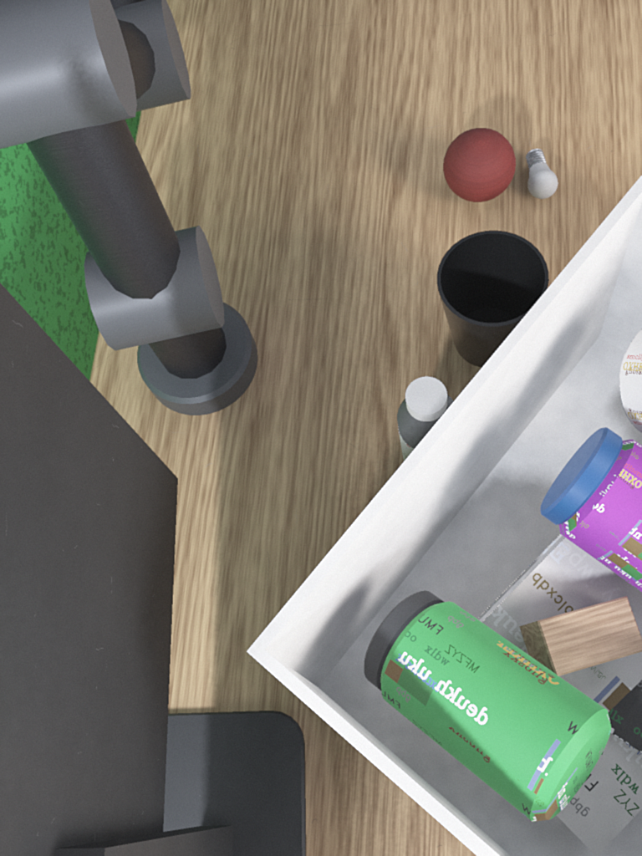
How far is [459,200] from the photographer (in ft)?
2.853

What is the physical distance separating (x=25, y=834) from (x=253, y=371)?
1.572 ft

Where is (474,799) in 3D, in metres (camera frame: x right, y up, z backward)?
(0.114, -0.277, -0.673)

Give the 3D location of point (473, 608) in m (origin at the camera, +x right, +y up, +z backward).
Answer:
(0.122, -0.145, -0.724)

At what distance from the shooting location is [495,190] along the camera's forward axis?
826 millimetres

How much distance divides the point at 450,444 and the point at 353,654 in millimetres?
228

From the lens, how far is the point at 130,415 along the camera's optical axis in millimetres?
834

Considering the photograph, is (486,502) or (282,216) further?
(282,216)

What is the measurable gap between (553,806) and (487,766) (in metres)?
0.043

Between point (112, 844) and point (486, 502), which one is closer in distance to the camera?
point (112, 844)

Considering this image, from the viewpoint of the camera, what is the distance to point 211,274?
72.0 cm

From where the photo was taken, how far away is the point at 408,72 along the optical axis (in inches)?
36.80

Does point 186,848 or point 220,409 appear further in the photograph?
point 220,409

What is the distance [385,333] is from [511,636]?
0.316 metres

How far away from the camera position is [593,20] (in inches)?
36.46

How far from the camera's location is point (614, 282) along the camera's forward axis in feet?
2.312

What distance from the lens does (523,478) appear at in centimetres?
75.8
